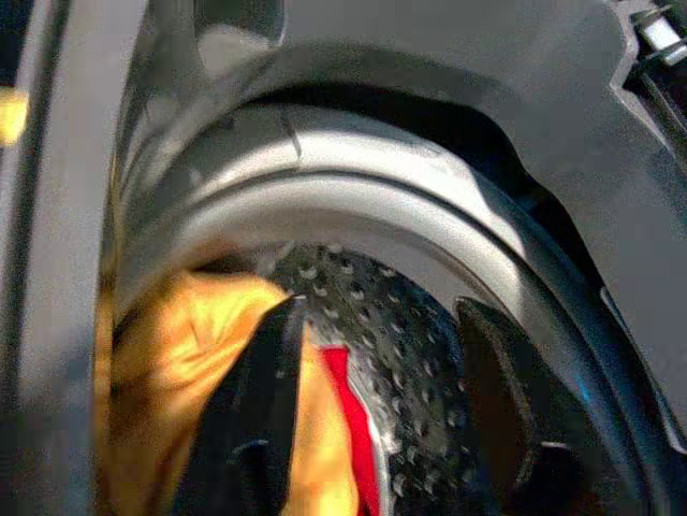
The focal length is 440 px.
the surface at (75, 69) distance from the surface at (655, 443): 14.5 inches
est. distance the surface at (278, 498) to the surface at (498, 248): 11.0 inches
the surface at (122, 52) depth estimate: 3.9 inches
